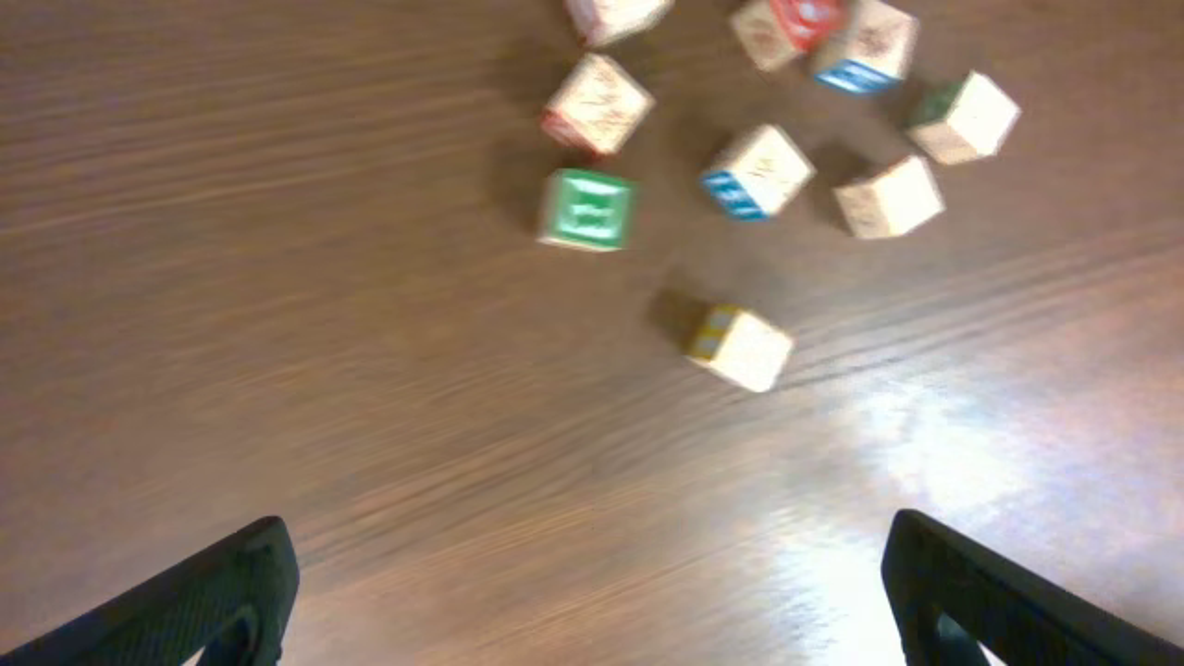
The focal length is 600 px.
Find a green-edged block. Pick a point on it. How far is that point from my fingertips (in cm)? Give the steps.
Where the fingertips would meet: pixel (588, 547), depth ≈ 9.5 cm
Green-edged block: pixel (589, 197), depth ≈ 25.2 cm
Ahead = object depth − fingertip depth = 25.2 − 9.5 = 15.7 cm
Right of the fingertips ≈ -0.1 cm
Down from the fingertips ≈ -9.1 cm
Straight-line distance = √(ahead² + right² + down²) = √(15.7² + (-0.1)² + (-9.1)²) = 18.1 cm
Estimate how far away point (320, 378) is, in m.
0.263
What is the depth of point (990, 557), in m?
0.075
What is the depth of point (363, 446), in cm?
27.0
